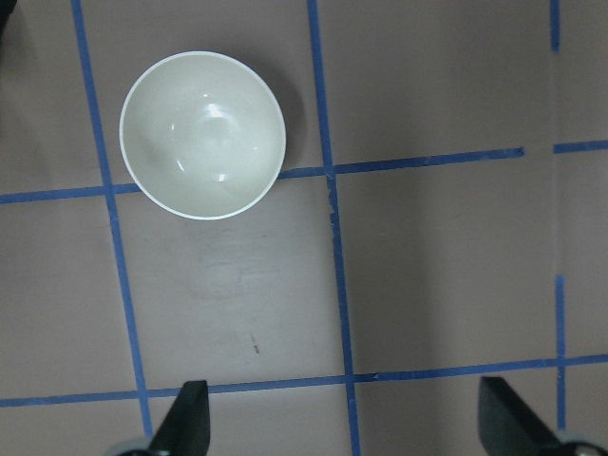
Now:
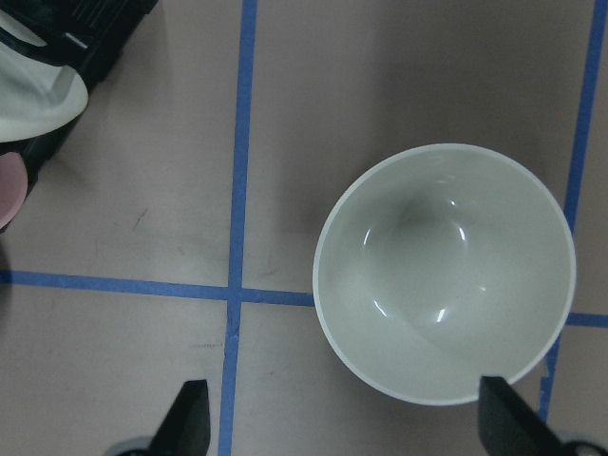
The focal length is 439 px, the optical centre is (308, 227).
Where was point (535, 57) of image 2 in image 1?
out of view
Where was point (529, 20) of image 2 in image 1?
out of view
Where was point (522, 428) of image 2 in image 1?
on the gripper
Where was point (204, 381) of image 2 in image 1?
on the gripper
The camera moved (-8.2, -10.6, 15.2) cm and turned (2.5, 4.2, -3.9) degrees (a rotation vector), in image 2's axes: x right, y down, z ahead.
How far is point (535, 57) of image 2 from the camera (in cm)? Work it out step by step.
In image 1: out of view, so can't triangulate
Depth by eye: about 26.4 cm
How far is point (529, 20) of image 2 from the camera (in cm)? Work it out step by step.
In image 1: out of view, so can't triangulate
Depth by eye: about 26.1 cm
